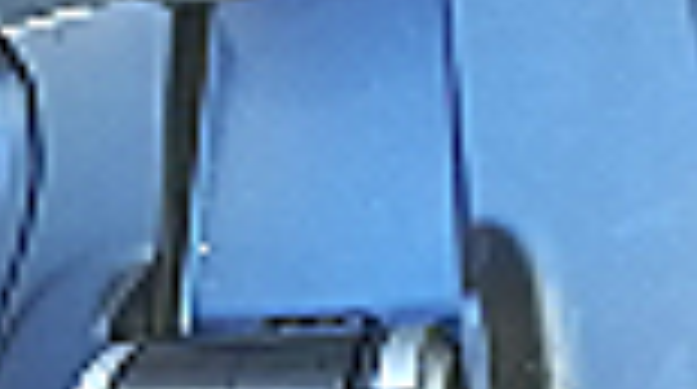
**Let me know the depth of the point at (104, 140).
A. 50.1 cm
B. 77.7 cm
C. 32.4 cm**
A

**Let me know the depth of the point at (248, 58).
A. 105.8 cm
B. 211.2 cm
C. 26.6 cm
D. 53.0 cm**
D

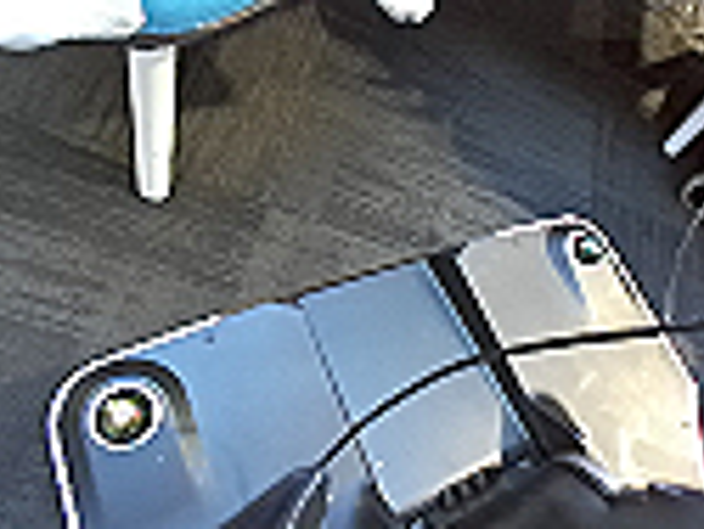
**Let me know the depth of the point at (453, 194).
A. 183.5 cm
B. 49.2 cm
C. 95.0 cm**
C

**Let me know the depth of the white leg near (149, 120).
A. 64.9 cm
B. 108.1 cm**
A

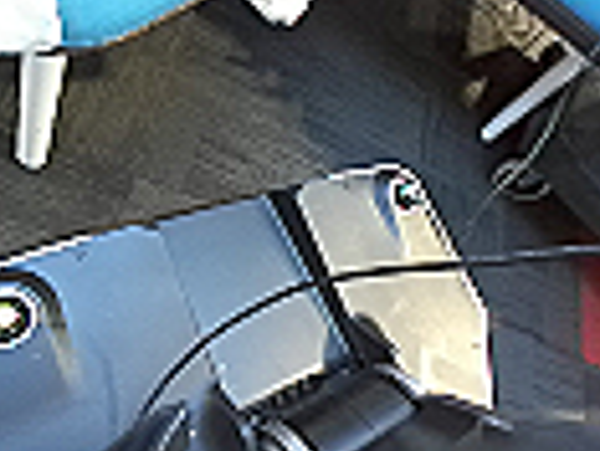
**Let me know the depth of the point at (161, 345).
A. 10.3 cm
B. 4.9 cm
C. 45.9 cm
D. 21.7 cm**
C

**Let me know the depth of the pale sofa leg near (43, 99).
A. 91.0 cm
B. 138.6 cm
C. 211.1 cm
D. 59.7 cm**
D

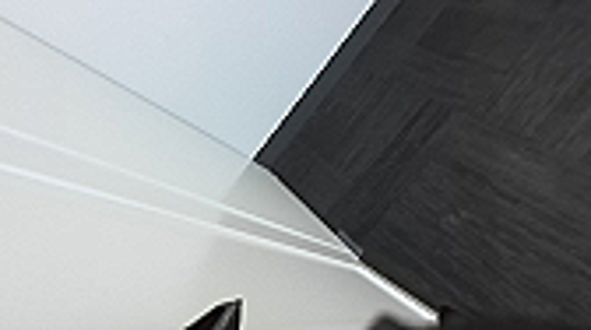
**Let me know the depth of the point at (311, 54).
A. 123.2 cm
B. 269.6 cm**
A

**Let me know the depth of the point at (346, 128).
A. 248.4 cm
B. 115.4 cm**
B

